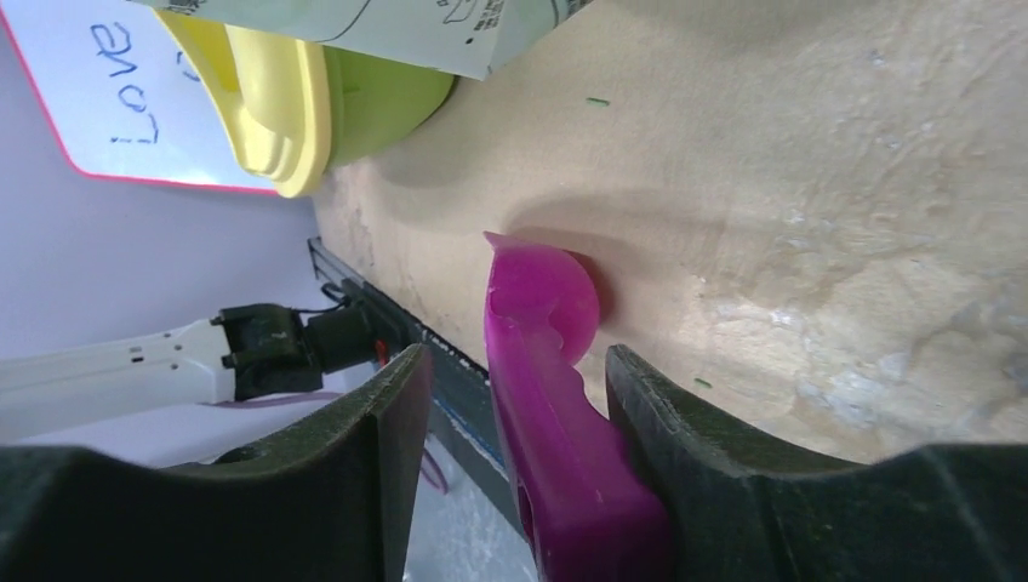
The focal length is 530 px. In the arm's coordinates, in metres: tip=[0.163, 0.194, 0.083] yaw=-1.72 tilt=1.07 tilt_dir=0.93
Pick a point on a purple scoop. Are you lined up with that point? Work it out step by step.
Purple scoop: at (594, 515)
Spot straight below the gripper: (698, 291)
Offset right in the image ≈ 0.067 m (measured in the arm's xy plane; from this camera angle, the point appears left of the landing spot)
Offset up in the image ≈ 0.017 m (measured in the arm's xy plane; from this camera angle, the point appears below the landing spot)
Image right, in the arm's axes = (cos(yaw), sin(yaw)) = (cos(-1.72), sin(-1.72)) = (-0.149, -0.989)
Image up, in the arm's axes = (-sin(yaw), cos(yaw)) = (0.989, -0.149)
Move = offset right × image right + offset up × image up = 0.067 × (-0.149, -0.989) + 0.017 × (0.989, -0.149) = (0.007, -0.069) m
Target = tip + move = (0.163, 0.194) + (0.007, -0.069) = (0.170, 0.125) m
Length of the move = √(0.007² + (-0.069)²) = 0.069 m
Lined up (within 0.02 m)? 0.069 ≥ 0.02, so no
